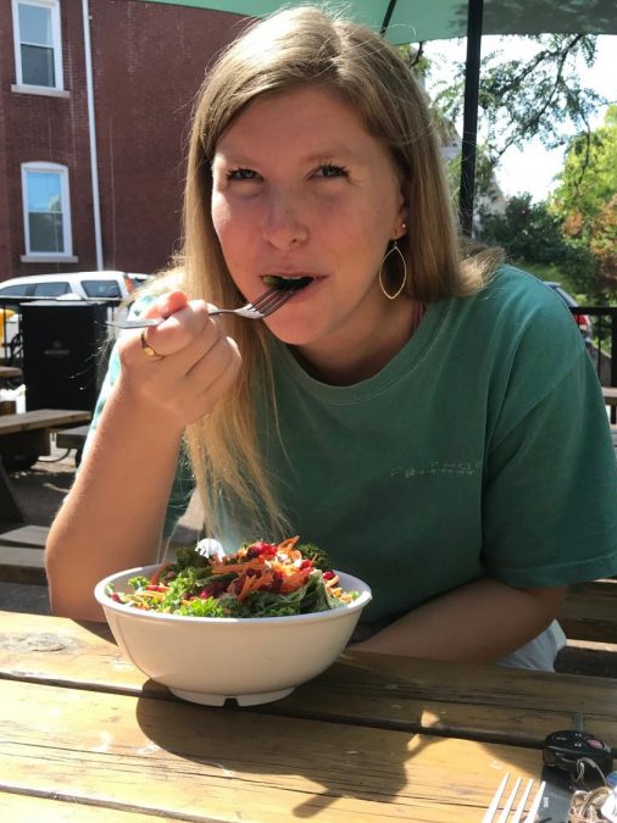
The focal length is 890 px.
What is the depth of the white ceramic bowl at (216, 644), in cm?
92.1
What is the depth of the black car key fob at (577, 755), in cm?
82.6
